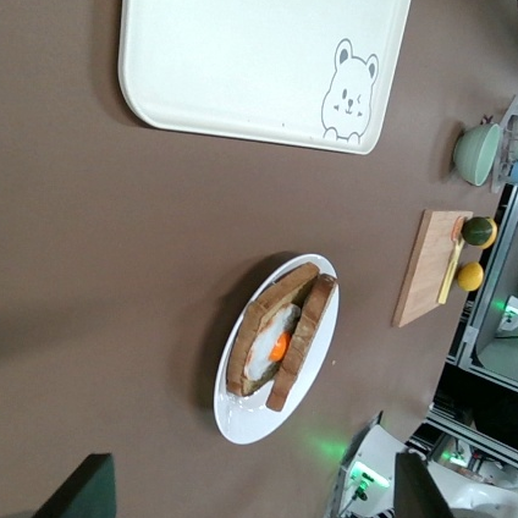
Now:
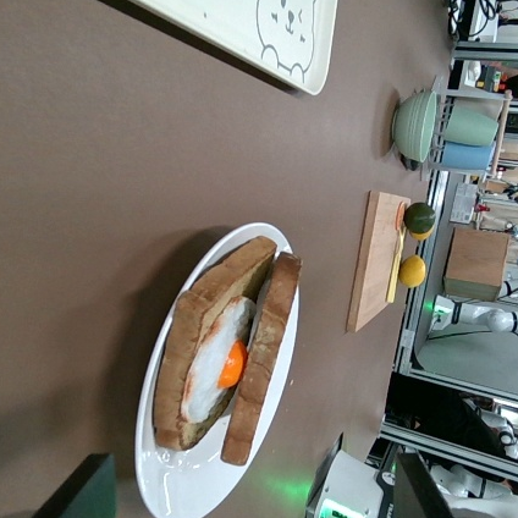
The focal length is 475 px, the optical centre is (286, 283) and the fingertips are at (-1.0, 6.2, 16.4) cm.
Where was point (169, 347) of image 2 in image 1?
[240, 332]
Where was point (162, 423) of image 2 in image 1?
[231, 377]
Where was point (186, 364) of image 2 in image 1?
[249, 344]
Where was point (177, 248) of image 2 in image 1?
[253, 268]
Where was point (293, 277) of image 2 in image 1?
[325, 295]
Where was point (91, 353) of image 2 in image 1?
[195, 331]
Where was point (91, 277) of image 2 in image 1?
[200, 288]
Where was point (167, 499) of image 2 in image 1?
[230, 425]
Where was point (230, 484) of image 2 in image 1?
[272, 425]
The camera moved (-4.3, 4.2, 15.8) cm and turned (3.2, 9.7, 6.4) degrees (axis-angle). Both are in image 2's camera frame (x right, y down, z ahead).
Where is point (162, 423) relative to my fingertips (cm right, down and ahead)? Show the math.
Match in image 1: (231, 377)
Lens distortion: small
Corrected for the turn = (231, 377) rotated by (-3.2, -9.7, -6.4) degrees = (159, 419)
Shift in y = 419 - 423 = -4 px, too small to triangulate
Depth by eye ≈ 29.1 cm
Right of the camera = (x - centre x) · depth / focal length = (162 - 286) · 29.1 / 475 = -7.6 cm
Down from the camera = (y - centre y) · depth / focal length = (423 - 283) · 29.1 / 475 = 8.6 cm
Offset = (right, down, depth) - fingertips = (-7.6, 8.6, 29.1) - (-1.0, 6.2, 16.4) = (-6.6, 2.4, 12.7) cm
Between the fingers? no
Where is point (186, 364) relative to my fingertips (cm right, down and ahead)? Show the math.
Match in image 1: (249, 344)
Lens distortion: small, but the shift is too small to rely on once the turn is undone
Depth by eye ≈ 26.8 cm
Right of the camera = (x - centre x) · depth / focal length = (186 - 286) · 26.8 / 475 = -5.6 cm
Down from the camera = (y - centre y) · depth / focal length = (364 - 283) · 26.8 / 475 = 4.6 cm
Offset = (right, down, depth) - fingertips = (-5.6, 4.6, 26.8) - (-1.0, 6.2, 16.4) = (-4.6, -1.6, 10.4) cm
Between the fingers? no
